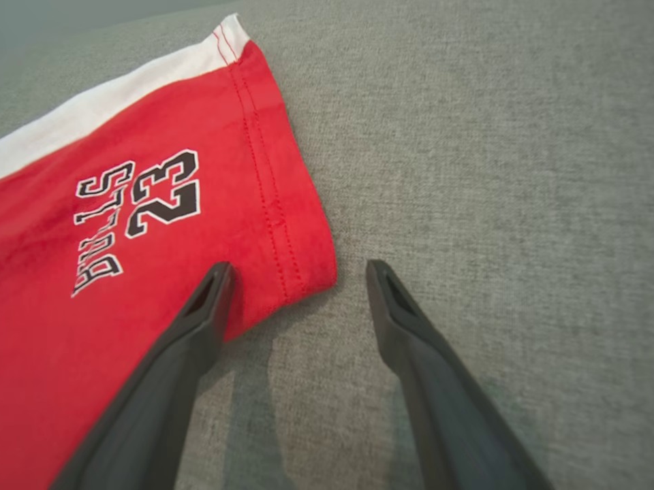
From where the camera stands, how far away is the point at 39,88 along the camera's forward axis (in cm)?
19.9

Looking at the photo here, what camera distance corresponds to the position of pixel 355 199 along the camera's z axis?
0.118 metres

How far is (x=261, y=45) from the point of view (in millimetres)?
167

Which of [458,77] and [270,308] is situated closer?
[270,308]

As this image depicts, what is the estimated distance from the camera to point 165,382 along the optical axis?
64 millimetres

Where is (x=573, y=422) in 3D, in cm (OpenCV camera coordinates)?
(5.9, 4.2, 8.5)

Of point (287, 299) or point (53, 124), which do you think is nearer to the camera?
point (287, 299)

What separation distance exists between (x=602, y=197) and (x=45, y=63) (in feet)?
1.074

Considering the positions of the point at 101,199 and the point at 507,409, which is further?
the point at 101,199

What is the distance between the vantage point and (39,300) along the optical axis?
120 millimetres

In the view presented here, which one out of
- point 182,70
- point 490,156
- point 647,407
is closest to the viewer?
point 647,407

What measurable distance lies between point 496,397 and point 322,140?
100 millimetres

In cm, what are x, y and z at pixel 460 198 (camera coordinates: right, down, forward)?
(4.2, -1.5, 11.3)

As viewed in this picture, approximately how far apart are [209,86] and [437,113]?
0.343ft

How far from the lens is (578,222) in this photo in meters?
0.104

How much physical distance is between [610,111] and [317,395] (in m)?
0.131

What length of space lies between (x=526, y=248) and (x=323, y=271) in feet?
0.193

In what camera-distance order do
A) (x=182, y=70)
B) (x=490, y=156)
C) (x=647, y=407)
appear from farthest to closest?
(x=182, y=70) > (x=490, y=156) > (x=647, y=407)

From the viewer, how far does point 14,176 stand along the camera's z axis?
15.8 centimetres

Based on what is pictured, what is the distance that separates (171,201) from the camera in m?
0.128

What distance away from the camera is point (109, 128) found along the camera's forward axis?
156mm

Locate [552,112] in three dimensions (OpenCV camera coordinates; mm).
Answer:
(76, -45, 121)
